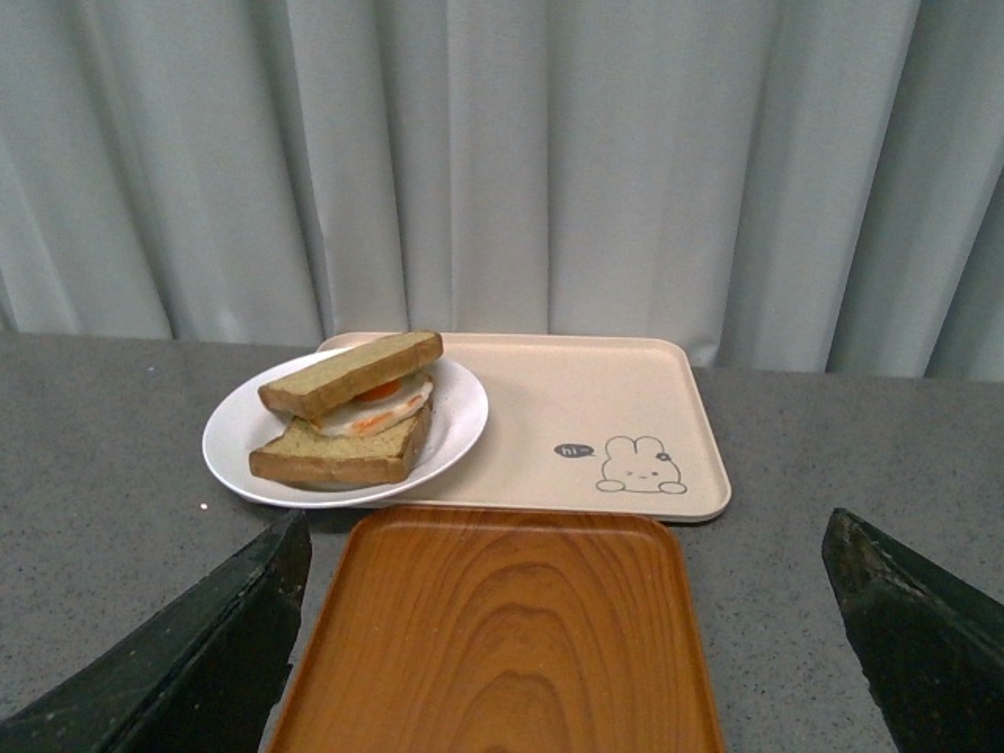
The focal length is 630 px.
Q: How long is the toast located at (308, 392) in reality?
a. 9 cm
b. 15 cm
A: b
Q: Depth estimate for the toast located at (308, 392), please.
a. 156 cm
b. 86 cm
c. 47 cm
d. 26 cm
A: c
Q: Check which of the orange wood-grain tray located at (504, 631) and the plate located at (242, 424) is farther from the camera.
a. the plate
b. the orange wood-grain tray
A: a
